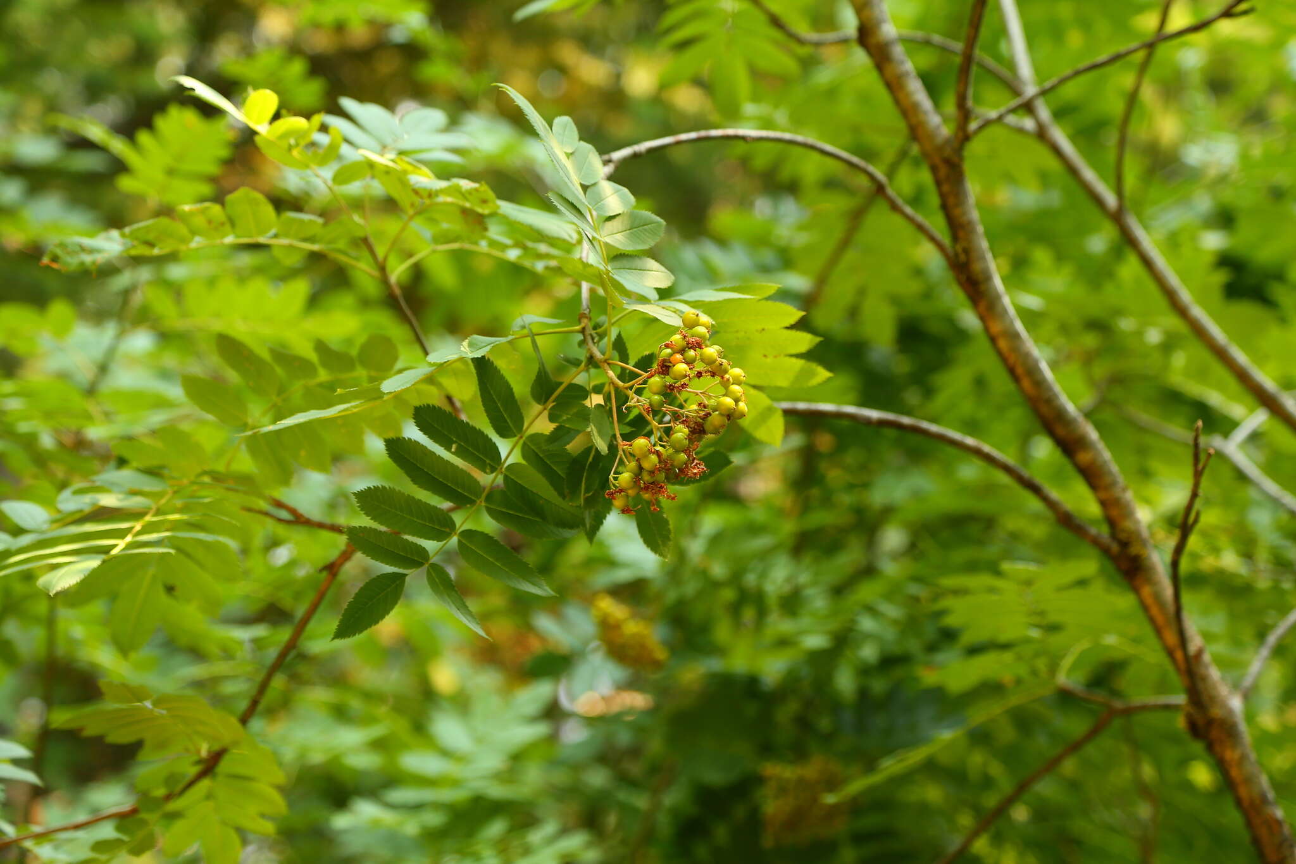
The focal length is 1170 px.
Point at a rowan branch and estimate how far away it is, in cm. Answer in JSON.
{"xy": [792, 140], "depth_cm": 52.3}
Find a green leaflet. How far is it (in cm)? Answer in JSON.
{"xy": [405, 513], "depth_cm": 46.4}
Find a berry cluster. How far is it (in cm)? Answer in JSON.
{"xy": [677, 414], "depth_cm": 43.2}
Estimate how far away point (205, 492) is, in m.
0.53
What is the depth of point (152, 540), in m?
0.52
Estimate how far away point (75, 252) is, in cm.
56.3
